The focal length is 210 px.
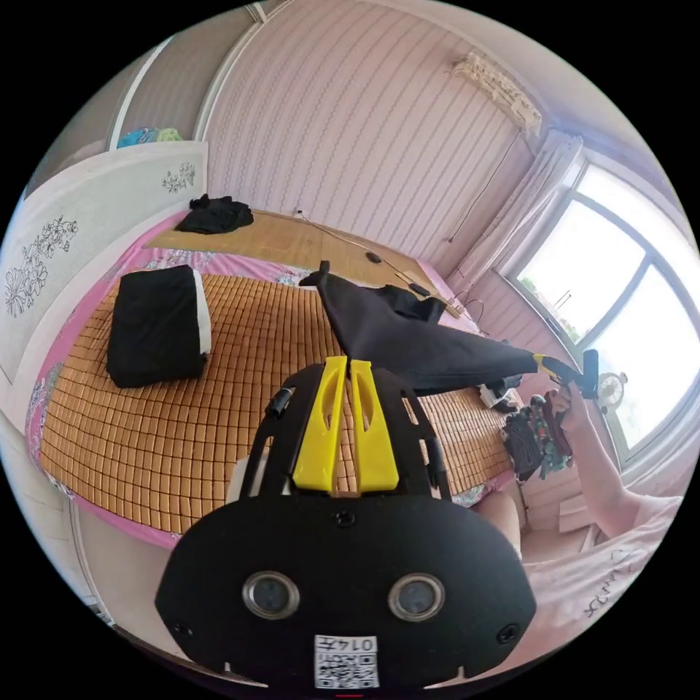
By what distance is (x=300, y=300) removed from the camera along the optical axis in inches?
29.11

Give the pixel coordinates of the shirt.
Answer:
(409, 335)

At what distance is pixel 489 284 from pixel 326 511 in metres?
2.299

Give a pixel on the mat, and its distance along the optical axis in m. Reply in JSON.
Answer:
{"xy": [218, 423], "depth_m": 0.374}

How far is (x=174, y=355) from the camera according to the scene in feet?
1.119

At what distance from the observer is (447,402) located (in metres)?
0.698

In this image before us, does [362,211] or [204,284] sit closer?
[204,284]

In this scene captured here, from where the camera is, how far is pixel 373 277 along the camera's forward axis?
1.101m

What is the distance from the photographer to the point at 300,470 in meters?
0.062

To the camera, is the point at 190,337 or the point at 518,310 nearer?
the point at 190,337

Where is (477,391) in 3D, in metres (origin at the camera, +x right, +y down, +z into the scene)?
(0.566, 0.155, 0.815)

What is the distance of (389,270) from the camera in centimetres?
124.9

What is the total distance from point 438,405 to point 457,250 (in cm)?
184.7

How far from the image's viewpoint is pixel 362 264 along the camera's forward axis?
3.817ft

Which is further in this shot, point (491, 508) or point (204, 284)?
point (204, 284)

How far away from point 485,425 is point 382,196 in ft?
5.474

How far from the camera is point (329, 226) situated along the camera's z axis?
56.46 inches

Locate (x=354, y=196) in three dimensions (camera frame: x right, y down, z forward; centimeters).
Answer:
(1.3, -122.0, 127.3)

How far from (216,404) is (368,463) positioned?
0.461 meters
